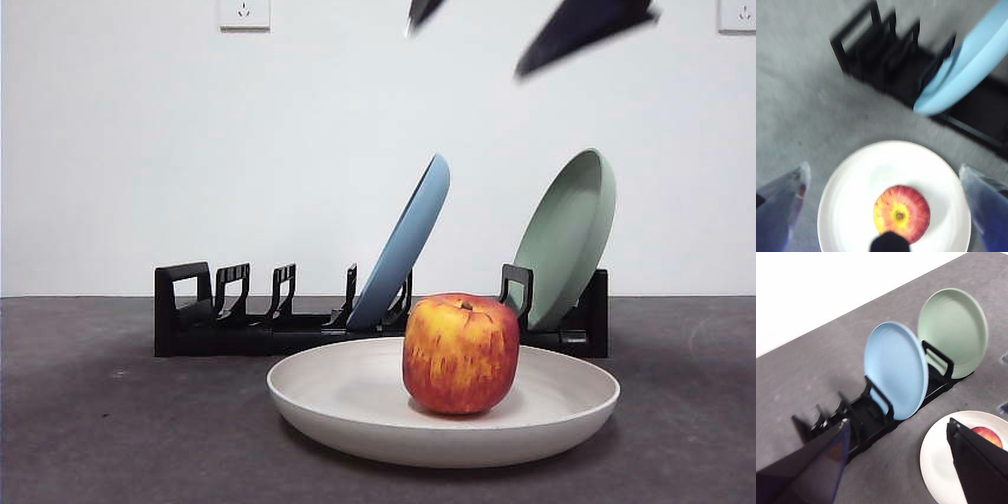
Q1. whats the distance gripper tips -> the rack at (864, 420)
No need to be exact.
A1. 41 cm.

